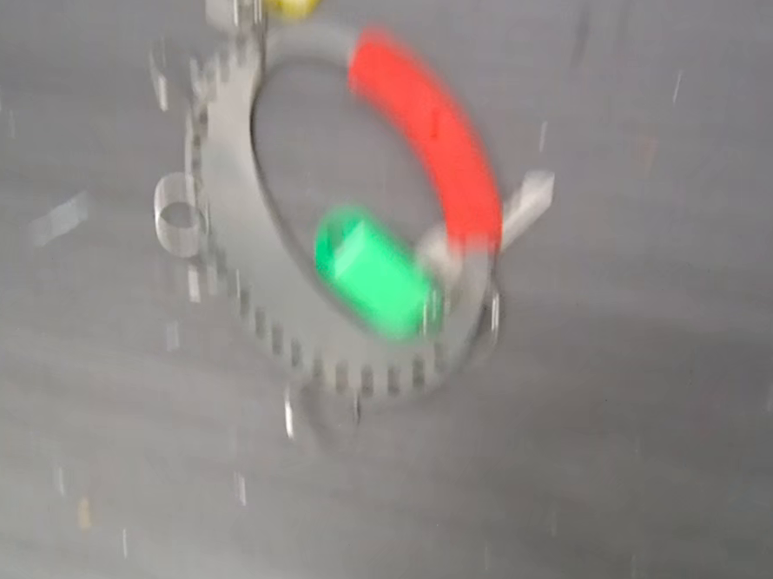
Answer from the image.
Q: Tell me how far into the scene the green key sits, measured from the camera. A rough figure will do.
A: 7 inches
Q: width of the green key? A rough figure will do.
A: 1 inch
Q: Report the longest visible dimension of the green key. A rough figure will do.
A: 2 inches
